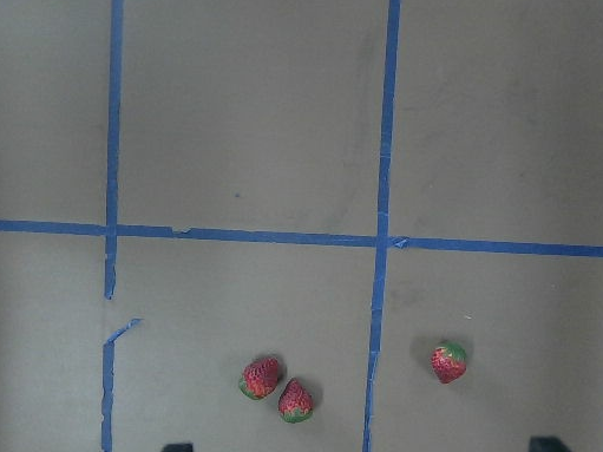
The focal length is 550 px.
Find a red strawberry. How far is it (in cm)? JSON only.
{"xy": [450, 359], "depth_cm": 48.0}
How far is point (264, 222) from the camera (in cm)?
49.6
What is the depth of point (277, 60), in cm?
48.6
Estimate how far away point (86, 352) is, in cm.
50.1
